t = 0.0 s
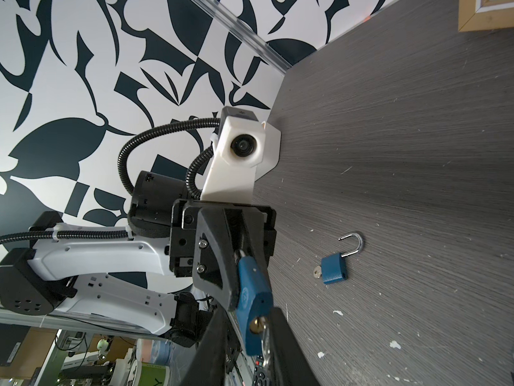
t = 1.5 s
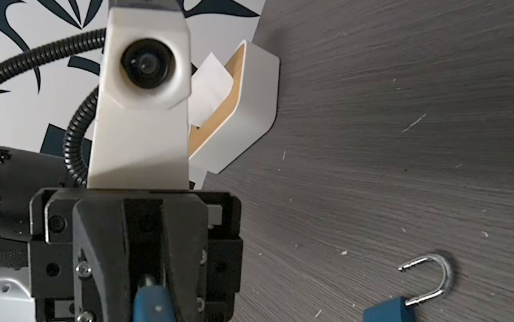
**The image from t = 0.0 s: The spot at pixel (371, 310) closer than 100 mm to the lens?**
No.

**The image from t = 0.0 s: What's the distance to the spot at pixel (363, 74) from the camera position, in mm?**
438 mm.

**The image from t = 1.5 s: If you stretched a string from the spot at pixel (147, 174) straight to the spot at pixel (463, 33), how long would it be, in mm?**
291 mm.

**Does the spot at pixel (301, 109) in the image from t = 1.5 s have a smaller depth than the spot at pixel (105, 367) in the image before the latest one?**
Yes.

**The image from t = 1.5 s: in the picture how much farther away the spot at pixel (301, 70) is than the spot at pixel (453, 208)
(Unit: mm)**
260 mm.

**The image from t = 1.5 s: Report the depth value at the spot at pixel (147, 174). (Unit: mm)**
190 mm.

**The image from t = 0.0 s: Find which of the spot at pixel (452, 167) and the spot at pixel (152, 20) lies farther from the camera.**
The spot at pixel (152, 20).

